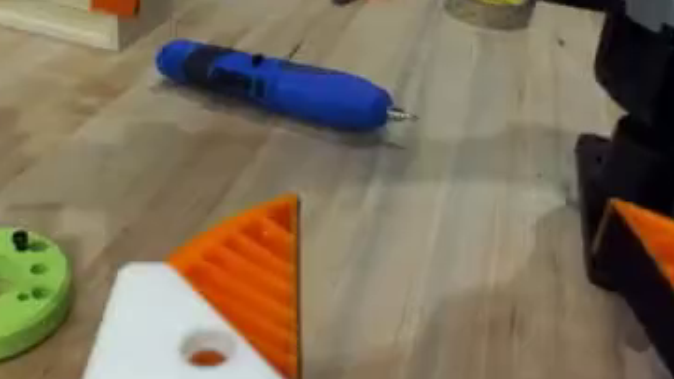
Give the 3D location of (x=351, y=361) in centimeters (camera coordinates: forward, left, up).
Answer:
(36.5, -0.7, -9.1)

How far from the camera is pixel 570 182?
551 millimetres

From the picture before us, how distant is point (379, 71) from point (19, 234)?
15.90 inches

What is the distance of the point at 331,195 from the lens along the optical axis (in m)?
0.488

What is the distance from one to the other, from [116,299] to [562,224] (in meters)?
0.414

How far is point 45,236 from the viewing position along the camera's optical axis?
409mm

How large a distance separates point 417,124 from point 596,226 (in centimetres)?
17.6

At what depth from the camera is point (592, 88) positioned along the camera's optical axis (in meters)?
0.707

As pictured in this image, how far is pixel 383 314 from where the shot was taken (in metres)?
0.398

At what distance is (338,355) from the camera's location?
0.367 m

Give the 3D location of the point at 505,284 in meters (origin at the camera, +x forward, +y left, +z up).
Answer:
(0.436, -0.104, -0.059)

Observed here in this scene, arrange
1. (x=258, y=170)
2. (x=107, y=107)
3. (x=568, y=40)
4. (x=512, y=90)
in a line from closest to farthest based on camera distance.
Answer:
(x=258, y=170) → (x=107, y=107) → (x=512, y=90) → (x=568, y=40)

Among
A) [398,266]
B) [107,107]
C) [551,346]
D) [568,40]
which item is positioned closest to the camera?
[551,346]

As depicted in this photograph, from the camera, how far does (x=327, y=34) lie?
73.8 centimetres

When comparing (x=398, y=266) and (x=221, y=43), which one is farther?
(x=221, y=43)

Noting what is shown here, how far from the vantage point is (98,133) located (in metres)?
0.513

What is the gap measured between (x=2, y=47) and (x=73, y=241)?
0.302 meters

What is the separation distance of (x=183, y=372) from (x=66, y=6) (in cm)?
60.4

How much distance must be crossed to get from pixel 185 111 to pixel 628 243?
1.423 ft

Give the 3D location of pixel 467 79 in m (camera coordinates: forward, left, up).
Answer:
(0.685, -0.129, 0.110)

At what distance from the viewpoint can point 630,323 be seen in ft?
1.386

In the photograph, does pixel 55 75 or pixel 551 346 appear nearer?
pixel 551 346

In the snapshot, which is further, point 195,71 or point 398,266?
point 195,71
